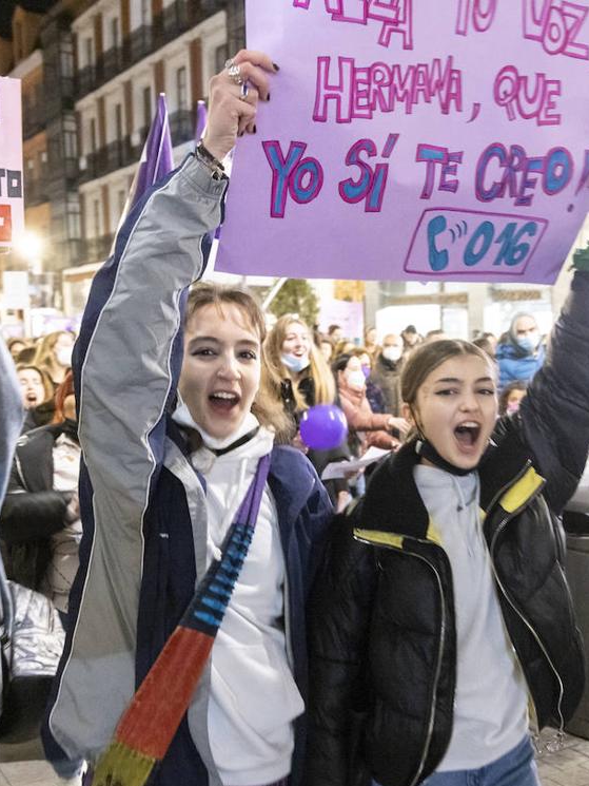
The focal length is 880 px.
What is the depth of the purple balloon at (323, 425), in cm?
569.9
